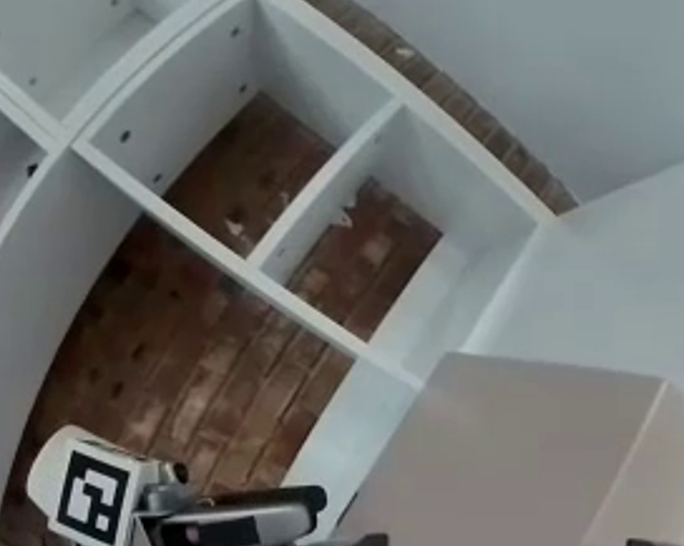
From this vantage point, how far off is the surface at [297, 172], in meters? 0.759
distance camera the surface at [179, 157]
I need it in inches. 24.4
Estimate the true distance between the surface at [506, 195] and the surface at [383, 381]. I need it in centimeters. 35.4
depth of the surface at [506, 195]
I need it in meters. 0.463
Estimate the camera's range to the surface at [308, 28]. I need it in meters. 0.468
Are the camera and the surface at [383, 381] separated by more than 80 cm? No.
